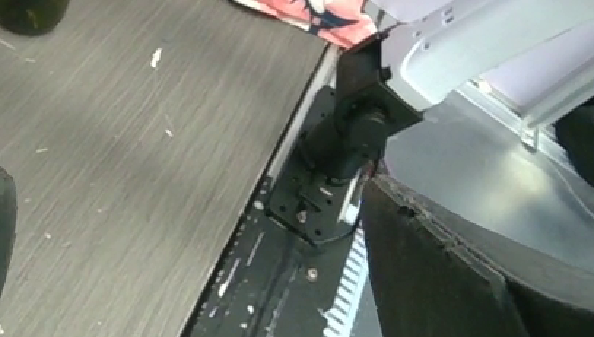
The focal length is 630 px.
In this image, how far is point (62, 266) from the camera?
0.470 meters

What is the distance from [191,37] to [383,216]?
0.568 metres

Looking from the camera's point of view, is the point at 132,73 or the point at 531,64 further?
the point at 531,64

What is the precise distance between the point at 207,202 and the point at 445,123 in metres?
0.379

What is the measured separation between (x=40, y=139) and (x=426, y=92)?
32.7 cm

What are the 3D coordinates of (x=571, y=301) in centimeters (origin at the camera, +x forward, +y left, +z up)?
(7.6, -3.0, -1.4)

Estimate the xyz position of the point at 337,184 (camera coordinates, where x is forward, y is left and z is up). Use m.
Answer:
(0.652, -0.038, -0.015)

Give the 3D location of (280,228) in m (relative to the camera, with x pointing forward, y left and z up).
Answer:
(0.602, 0.017, -0.055)

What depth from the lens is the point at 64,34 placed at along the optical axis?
0.575 m

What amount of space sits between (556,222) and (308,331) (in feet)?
1.391

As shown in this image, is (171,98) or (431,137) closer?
(171,98)

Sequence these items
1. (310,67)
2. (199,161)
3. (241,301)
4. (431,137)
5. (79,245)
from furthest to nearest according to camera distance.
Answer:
(431,137) > (310,67) > (199,161) > (241,301) > (79,245)

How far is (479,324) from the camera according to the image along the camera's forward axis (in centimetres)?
9.2

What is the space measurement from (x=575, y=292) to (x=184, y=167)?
0.514 meters

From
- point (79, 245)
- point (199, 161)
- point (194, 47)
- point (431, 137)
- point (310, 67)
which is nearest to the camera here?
point (79, 245)

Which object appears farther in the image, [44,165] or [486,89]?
[486,89]

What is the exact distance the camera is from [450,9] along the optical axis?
20.67 inches

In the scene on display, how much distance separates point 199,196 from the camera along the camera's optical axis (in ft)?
1.872

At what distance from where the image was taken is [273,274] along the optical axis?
0.573m

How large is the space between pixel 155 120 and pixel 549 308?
53.8 cm

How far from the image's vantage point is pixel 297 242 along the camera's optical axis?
1.974ft

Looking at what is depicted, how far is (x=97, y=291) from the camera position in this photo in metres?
0.477

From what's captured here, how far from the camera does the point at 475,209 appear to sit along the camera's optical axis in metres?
0.770
